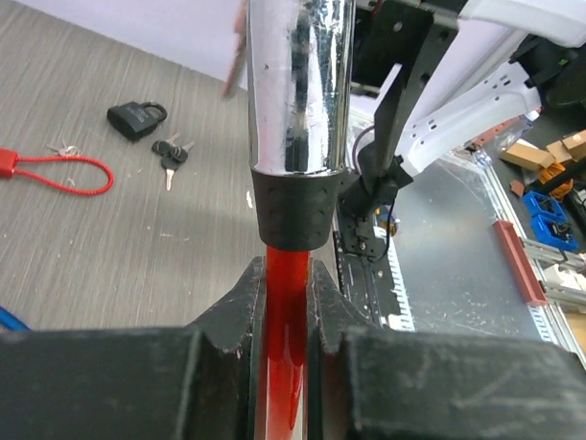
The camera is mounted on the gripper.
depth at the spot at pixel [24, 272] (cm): 39
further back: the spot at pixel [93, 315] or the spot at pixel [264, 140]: spot at pixel [93, 315]
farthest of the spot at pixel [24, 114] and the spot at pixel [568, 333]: spot at pixel [568, 333]
